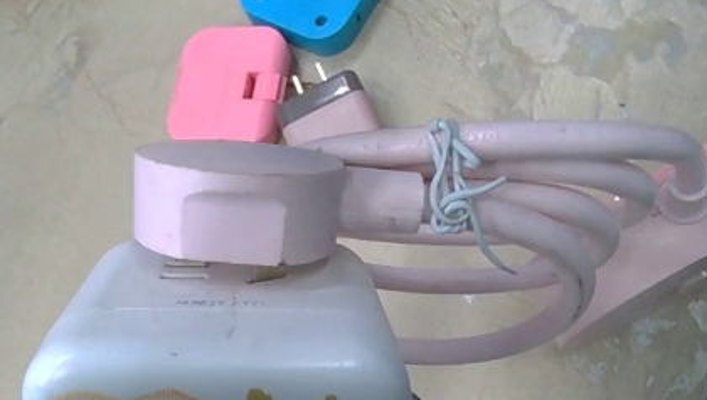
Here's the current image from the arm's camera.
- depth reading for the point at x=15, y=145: 403 millimetres
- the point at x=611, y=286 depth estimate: 222 millimetres
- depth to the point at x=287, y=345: 99 millimetres
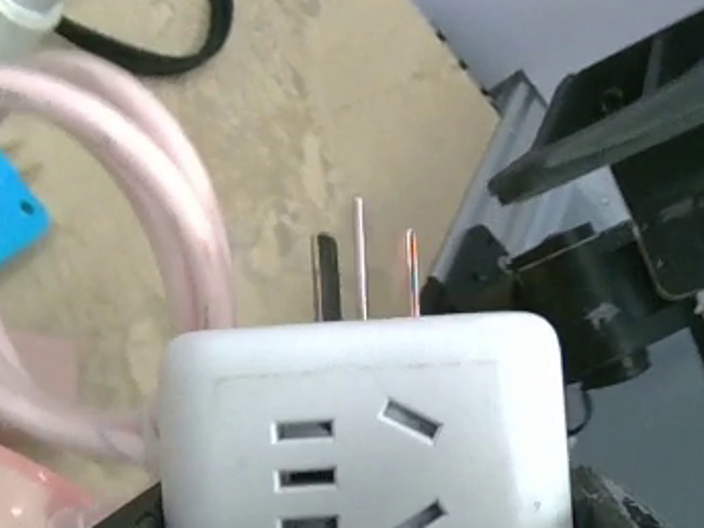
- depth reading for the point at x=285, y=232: 510 millimetres
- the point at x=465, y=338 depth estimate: 118 millimetres
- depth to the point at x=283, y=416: 117 millimetres
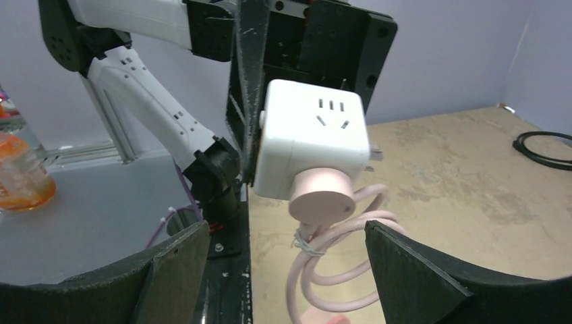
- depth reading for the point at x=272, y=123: 151 millimetres
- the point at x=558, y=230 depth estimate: 456 millimetres
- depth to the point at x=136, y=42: 624 millimetres
